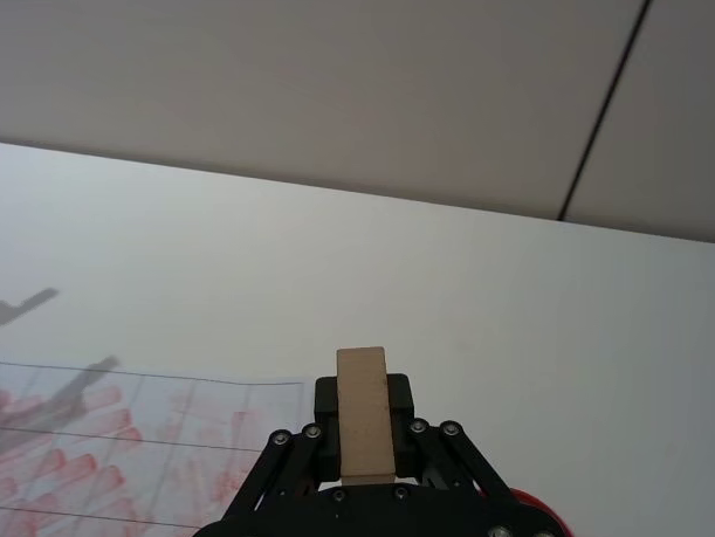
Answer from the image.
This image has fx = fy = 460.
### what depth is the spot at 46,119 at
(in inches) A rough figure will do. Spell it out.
Sixteen inches

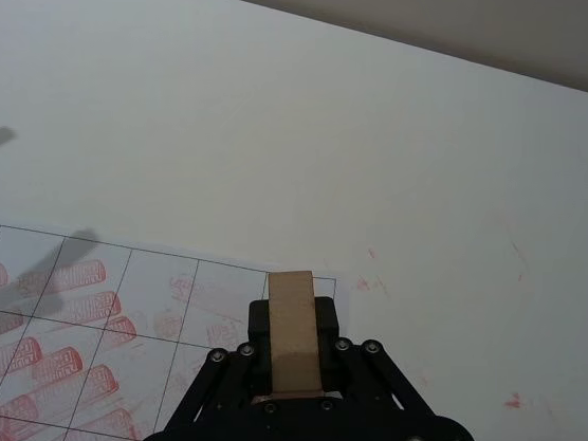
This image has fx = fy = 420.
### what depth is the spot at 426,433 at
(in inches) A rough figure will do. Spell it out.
Four inches

